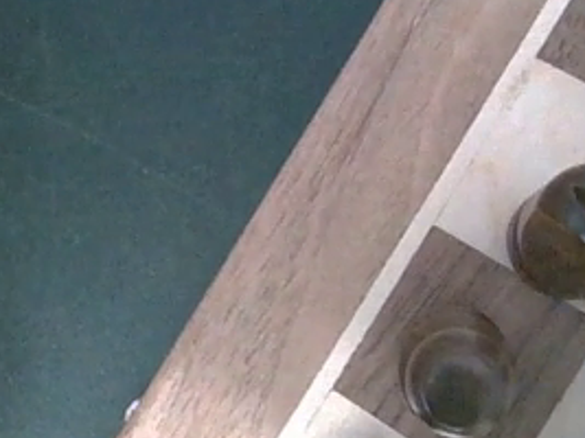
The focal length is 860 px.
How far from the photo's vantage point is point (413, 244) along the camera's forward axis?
0.137 metres

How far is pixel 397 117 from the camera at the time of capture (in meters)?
0.139

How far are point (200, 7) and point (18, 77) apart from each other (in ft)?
0.137

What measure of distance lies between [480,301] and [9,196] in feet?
0.323

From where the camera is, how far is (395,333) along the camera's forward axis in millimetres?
137

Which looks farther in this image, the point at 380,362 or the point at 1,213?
the point at 1,213

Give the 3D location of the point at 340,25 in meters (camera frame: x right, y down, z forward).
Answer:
(0.009, -0.037, 0.167)

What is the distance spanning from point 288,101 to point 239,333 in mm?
50

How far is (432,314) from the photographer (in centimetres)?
13.6

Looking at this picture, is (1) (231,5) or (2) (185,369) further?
(1) (231,5)

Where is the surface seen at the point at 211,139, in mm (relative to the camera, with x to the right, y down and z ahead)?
(-16, -16, 169)

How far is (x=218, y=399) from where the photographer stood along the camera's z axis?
0.460 feet

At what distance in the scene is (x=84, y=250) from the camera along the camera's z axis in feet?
0.564

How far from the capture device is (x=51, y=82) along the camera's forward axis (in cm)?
17.6

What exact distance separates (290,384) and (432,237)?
1.28 inches

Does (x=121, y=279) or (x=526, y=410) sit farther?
(x=121, y=279)

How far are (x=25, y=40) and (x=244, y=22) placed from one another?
0.048m

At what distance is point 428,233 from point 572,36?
0.124ft

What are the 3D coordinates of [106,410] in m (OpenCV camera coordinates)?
(-0.037, 0.038, 0.169)

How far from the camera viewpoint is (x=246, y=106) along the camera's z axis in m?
0.169

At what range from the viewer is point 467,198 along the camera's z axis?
0.447 ft
